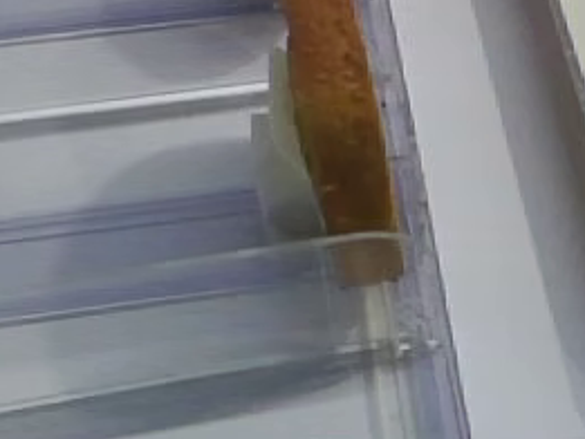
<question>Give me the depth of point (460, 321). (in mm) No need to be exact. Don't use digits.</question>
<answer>Three hundred eighteen millimetres</answer>
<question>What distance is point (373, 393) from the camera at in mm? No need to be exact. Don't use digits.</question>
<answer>Three hundred eight millimetres</answer>
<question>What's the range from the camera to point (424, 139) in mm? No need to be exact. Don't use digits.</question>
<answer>Three hundred sixty millimetres</answer>
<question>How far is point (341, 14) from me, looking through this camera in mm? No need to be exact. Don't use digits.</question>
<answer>Two hundred sixty-four millimetres</answer>
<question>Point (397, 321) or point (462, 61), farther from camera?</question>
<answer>Point (462, 61)</answer>
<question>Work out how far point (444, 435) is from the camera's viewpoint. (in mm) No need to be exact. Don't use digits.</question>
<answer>Two hundred ninety-seven millimetres</answer>
